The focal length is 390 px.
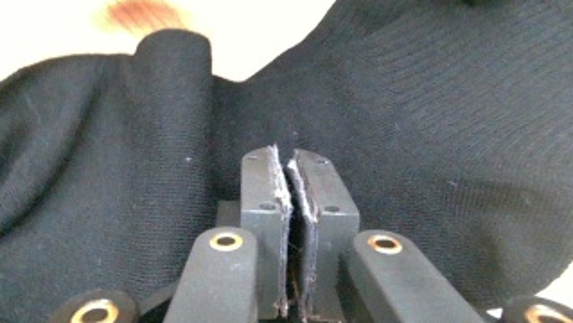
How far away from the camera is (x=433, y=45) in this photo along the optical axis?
0.148 meters

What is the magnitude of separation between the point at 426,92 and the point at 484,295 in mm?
68

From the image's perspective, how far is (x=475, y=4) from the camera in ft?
0.515

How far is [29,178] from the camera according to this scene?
0.118 meters

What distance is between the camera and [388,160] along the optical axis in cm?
13.5

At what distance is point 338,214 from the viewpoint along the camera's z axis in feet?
0.257

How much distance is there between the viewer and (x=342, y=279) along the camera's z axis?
80mm

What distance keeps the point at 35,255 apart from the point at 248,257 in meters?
0.084

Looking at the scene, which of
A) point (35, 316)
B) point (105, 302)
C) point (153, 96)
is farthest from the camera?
point (153, 96)

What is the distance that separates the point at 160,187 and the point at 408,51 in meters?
0.102

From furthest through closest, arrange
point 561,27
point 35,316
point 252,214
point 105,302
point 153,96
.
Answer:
1. point 561,27
2. point 153,96
3. point 35,316
4. point 252,214
5. point 105,302

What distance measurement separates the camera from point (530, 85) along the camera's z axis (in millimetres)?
138

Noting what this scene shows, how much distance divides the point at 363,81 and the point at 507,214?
65 mm

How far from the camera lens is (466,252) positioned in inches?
4.80

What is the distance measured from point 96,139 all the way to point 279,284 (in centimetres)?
9.3

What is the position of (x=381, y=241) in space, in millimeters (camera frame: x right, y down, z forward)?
(18, 15, 76)

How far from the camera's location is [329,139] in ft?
0.476

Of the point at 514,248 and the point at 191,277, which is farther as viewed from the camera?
the point at 514,248

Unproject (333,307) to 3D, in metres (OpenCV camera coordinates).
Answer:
(0.010, 0.031, 0.083)

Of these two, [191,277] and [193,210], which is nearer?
[191,277]

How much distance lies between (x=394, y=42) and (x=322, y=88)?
32 millimetres

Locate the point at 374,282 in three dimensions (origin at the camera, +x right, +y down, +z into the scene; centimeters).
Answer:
(1.4, 2.0, 6.4)

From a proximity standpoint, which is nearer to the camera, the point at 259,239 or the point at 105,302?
the point at 105,302
